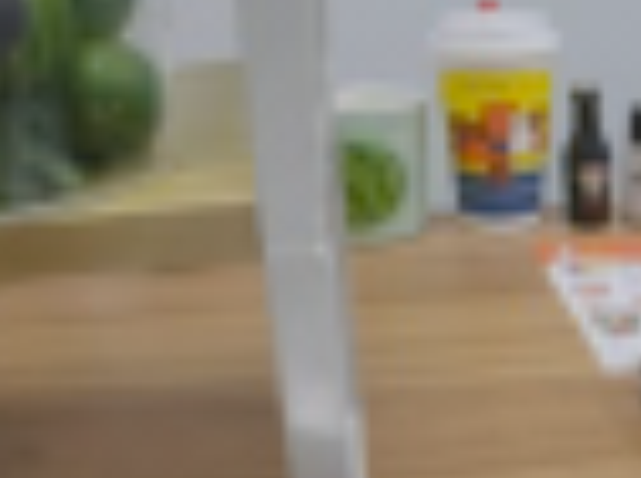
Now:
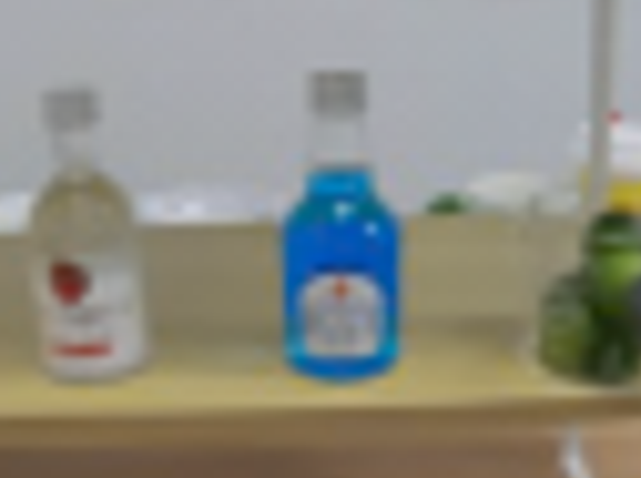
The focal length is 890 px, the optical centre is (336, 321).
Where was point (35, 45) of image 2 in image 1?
out of view
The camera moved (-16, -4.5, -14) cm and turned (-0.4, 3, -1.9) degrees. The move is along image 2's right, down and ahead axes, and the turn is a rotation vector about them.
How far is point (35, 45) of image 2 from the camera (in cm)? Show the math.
Match in image 1: out of view, so can't triangulate
Depth by eye ≈ 194.8 cm
